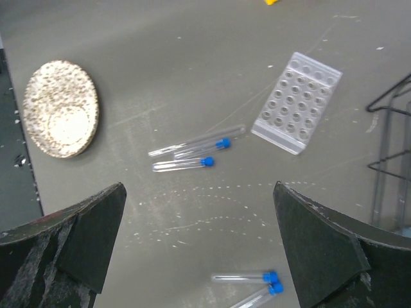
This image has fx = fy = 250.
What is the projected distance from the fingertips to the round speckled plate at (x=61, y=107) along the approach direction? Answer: 230 millimetres
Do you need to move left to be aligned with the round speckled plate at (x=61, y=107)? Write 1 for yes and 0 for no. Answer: 1
